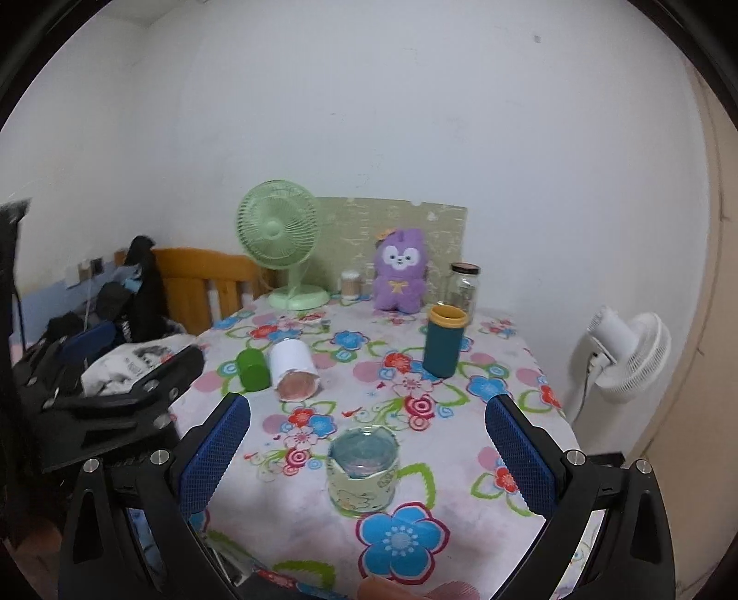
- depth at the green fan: 0.636 metres
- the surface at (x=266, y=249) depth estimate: 0.636 metres
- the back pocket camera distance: back pocket not found
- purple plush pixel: (x=400, y=270)
